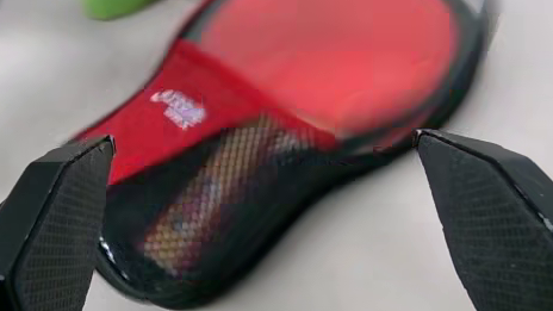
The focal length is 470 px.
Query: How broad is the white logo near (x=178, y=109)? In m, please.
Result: 0.015 m
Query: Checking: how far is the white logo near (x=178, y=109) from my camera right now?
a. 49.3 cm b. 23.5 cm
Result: b
